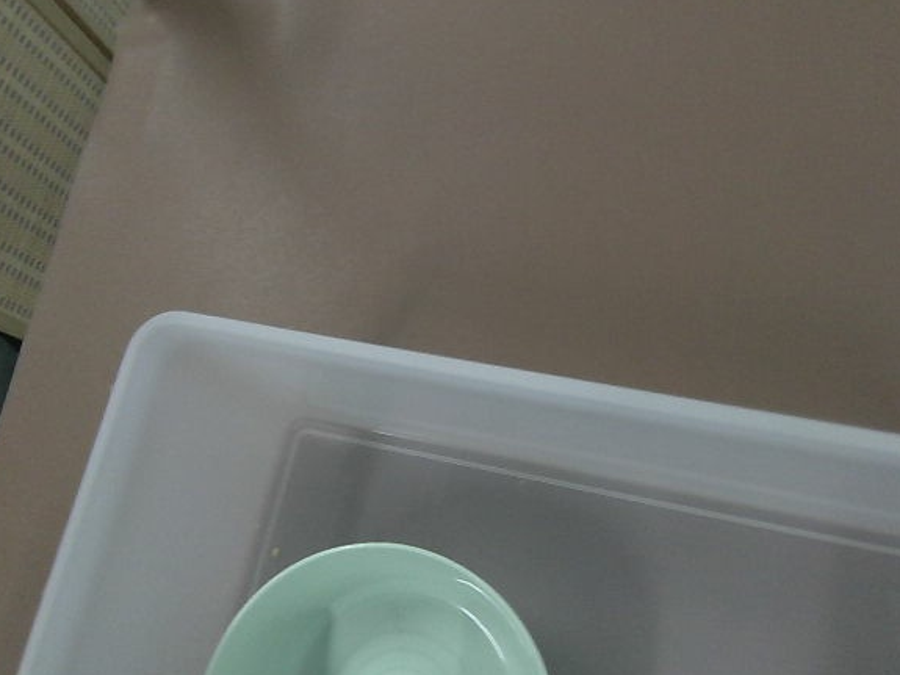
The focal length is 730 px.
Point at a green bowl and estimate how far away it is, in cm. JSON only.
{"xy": [374, 644], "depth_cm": 28.0}
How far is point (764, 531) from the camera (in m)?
0.264
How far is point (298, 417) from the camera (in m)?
0.309
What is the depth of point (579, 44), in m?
0.336
